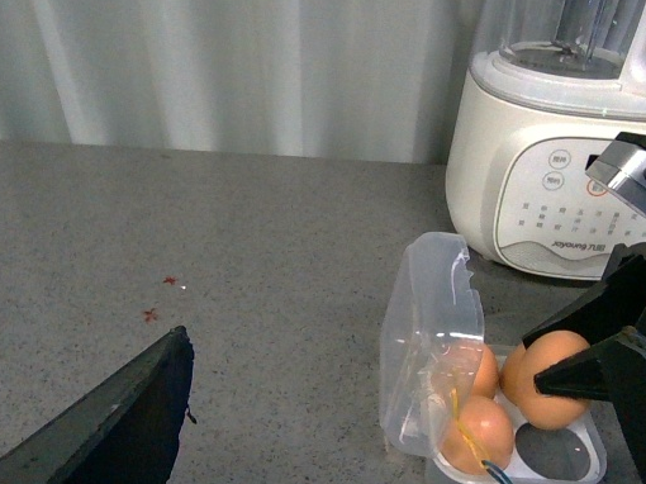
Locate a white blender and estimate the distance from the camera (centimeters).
<569, 180>, 40.1cm
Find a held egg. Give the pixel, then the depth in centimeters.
<557, 349>, 28.2cm
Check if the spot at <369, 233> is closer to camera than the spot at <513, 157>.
Nope.
